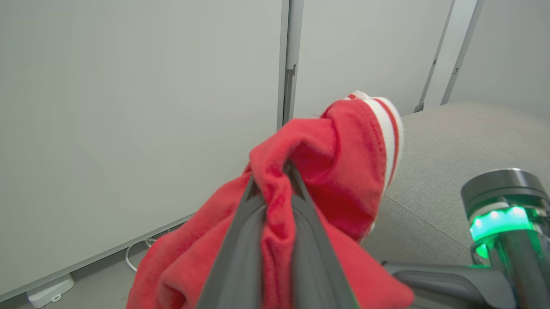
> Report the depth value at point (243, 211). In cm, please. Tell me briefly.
It's about 7.7 centimetres away.
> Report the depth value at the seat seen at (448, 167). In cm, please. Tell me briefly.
It's about 46.0 centimetres away.
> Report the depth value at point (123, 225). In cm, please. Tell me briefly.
It's about 60.7 centimetres away.
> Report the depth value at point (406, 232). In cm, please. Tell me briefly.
It's about 38.5 centimetres away.
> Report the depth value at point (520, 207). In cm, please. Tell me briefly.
It's about 11.0 centimetres away.
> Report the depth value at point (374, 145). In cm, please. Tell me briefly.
It's about 10.1 centimetres away.
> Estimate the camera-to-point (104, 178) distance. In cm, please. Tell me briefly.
The depth is 53.0 centimetres.
